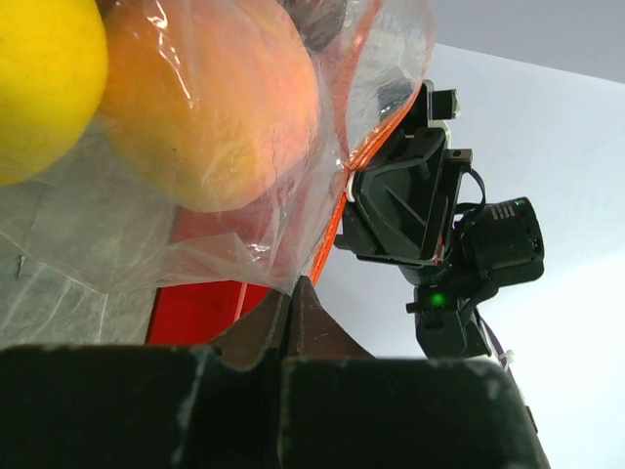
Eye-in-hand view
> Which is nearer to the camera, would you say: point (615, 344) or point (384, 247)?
Point (384, 247).
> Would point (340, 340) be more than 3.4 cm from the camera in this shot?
Yep.
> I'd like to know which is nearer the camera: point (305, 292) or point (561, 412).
Point (305, 292).
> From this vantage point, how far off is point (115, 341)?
~29.0 cm.
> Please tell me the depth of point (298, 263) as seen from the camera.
~13.7 cm.
